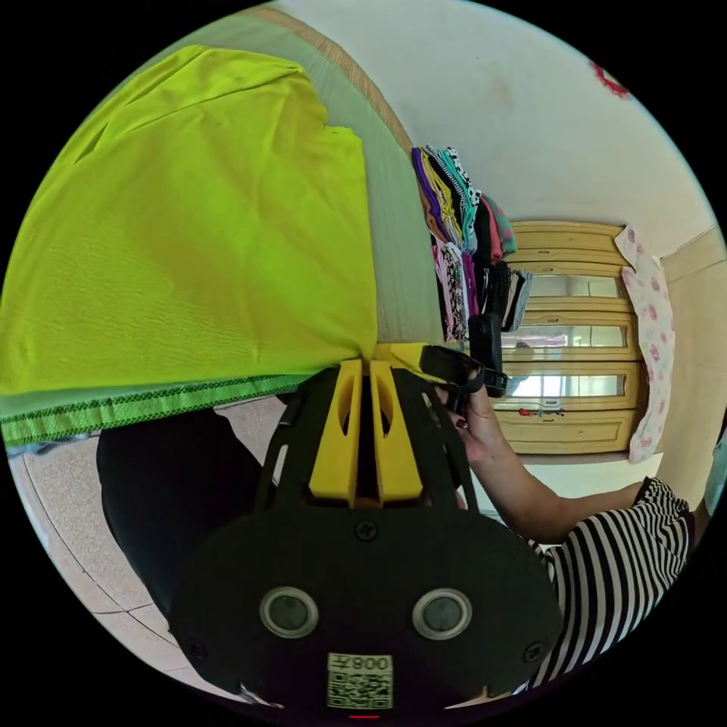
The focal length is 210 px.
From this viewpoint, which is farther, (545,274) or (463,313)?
(545,274)

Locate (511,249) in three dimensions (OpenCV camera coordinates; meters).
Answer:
(0.903, -0.741, 1.019)

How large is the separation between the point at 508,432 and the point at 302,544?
1844 millimetres

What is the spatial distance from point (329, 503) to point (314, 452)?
0.062 feet

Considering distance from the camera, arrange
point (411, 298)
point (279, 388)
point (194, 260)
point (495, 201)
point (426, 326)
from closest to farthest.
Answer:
point (194, 260)
point (279, 388)
point (411, 298)
point (426, 326)
point (495, 201)

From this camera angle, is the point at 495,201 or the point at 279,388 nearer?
the point at 279,388

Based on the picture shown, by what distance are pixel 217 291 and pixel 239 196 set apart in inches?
2.80

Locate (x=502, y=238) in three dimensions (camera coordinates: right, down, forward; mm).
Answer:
(847, -812, 1017)

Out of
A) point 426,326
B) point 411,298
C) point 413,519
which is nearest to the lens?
point 413,519

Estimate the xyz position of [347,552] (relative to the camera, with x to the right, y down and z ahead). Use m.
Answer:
(-0.005, 0.046, 0.042)

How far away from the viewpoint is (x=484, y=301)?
3.689ft

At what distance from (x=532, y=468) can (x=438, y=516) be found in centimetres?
206.3

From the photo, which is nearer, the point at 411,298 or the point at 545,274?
the point at 411,298

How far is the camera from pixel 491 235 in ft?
3.376

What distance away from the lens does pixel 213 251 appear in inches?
3.87

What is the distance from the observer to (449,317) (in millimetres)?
813

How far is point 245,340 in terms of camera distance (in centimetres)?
12.5

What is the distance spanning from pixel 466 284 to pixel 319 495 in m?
0.887

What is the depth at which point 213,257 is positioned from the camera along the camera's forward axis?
99 millimetres

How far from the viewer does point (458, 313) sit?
2.604 feet

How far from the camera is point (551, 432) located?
4.094ft

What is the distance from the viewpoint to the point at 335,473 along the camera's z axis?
6.6 centimetres

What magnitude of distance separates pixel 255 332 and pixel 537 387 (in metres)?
1.812
